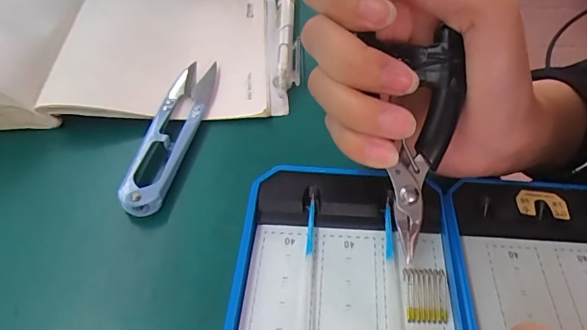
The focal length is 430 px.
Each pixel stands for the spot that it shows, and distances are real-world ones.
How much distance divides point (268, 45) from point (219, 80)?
4.5 centimetres

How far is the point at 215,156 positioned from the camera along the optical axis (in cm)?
23.0

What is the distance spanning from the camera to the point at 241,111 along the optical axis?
242 mm

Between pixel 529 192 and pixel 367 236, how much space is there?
0.08 metres

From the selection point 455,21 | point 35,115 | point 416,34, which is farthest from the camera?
point 35,115

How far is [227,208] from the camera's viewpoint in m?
0.21

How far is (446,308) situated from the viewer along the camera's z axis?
166 mm

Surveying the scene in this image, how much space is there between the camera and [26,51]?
0.24 m

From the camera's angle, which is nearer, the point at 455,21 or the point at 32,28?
the point at 455,21

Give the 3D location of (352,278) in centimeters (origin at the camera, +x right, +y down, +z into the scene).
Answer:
(2.5, 4.6, 17.7)

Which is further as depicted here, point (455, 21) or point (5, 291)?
point (5, 291)

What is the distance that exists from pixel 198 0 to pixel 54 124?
133 mm

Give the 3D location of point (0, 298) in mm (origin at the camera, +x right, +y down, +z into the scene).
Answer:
(-116, 53, 188)

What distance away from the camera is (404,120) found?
152 millimetres

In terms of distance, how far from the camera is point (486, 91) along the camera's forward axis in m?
0.16

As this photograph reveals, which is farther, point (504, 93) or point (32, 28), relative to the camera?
point (32, 28)

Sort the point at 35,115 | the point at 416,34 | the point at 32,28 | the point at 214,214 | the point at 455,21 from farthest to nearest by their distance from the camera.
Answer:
1. the point at 32,28
2. the point at 35,115
3. the point at 214,214
4. the point at 416,34
5. the point at 455,21

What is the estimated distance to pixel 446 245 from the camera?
0.603 feet

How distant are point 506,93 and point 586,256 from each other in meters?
0.09

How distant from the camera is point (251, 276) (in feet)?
0.59

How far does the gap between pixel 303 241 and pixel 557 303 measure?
0.11 m

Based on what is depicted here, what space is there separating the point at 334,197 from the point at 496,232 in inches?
2.95

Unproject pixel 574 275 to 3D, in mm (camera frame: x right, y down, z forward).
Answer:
(120, 47, 175)
